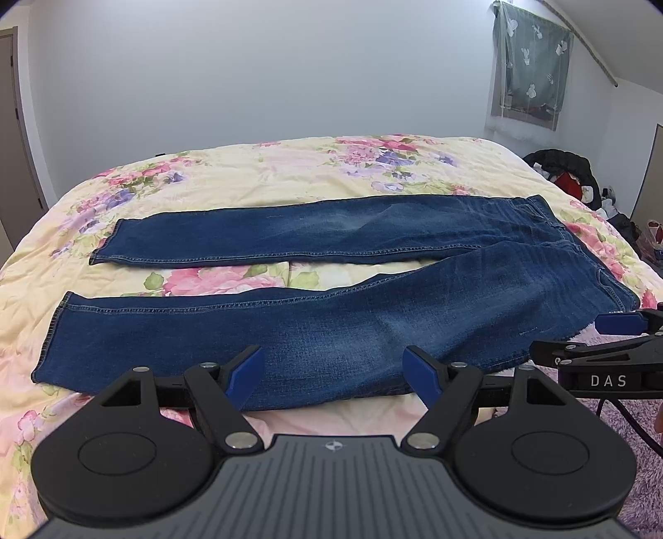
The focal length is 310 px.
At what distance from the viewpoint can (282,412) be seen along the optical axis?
0.296m

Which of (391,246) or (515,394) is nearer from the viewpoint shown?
(515,394)

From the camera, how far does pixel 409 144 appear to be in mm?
933

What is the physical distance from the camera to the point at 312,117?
69.91 inches

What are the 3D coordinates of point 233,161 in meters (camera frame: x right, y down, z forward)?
(-0.299, -0.344, 0.843)

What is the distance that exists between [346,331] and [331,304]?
43 millimetres

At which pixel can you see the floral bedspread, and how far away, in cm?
(289, 170), 77.2 cm

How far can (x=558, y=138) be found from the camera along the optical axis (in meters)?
1.933

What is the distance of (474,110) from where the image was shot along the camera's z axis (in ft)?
5.913

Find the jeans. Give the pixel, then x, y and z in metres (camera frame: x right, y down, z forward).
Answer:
[333,294], at (0.000, 0.023, 0.406)

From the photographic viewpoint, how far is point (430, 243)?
496 mm

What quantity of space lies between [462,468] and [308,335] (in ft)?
1.054

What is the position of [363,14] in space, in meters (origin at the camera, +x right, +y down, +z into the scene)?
(0.187, -1.619, 1.389)

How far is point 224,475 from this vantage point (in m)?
0.049

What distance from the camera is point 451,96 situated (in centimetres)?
173.7

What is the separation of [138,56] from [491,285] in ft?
7.356

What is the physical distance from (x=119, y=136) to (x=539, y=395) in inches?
94.27

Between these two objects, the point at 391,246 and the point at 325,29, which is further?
the point at 325,29

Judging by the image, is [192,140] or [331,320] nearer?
[331,320]
